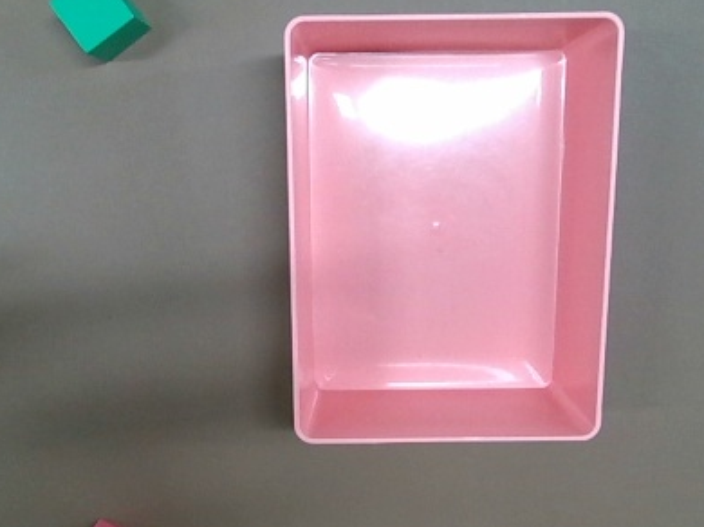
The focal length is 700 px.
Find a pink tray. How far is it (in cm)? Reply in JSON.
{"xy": [455, 136], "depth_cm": 60.1}
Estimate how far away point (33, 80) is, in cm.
59.7
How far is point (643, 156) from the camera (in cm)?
60.1
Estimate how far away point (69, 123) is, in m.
0.604
